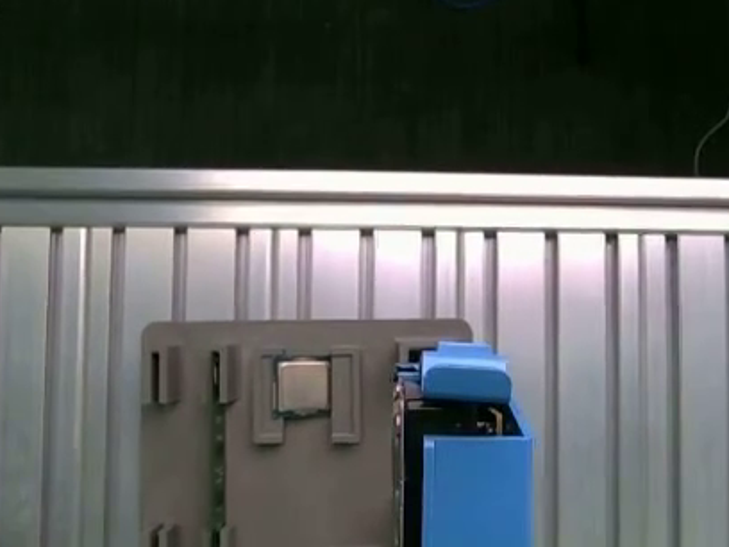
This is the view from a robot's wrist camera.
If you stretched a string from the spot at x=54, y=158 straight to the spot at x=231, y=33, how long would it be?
38.4 cm
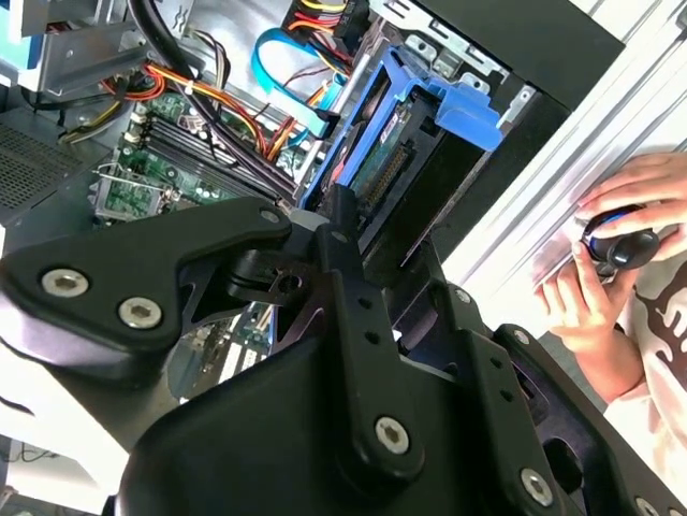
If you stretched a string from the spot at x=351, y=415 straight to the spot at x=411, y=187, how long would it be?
8.0 cm
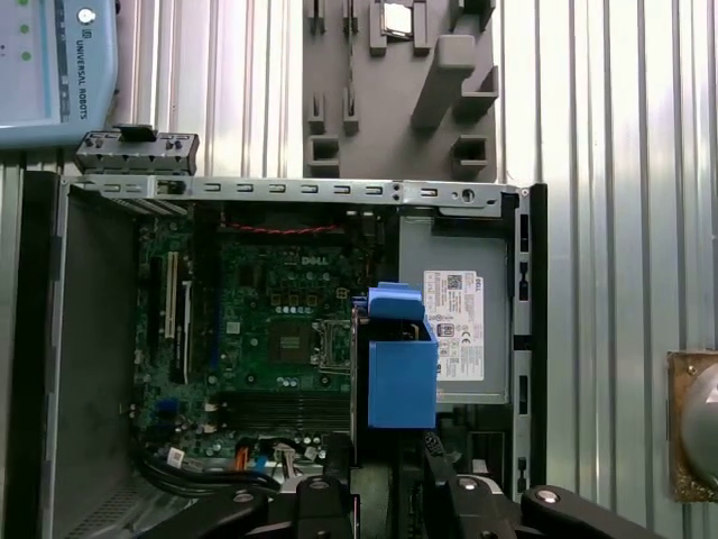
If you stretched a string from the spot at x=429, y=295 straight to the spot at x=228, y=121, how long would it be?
30.6 cm
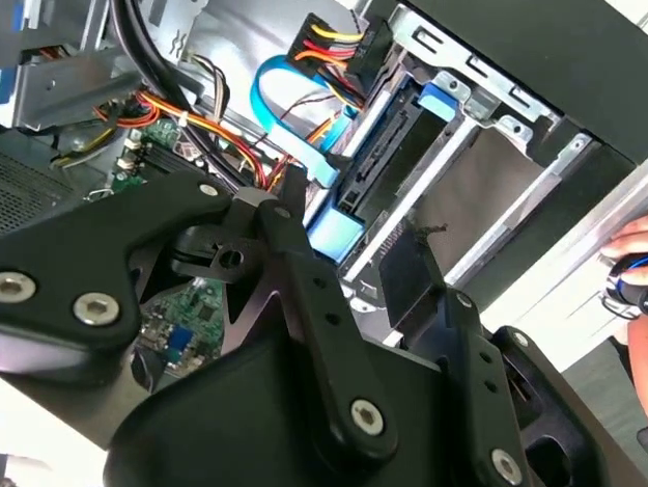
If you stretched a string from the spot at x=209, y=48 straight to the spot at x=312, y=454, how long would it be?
33.1 cm
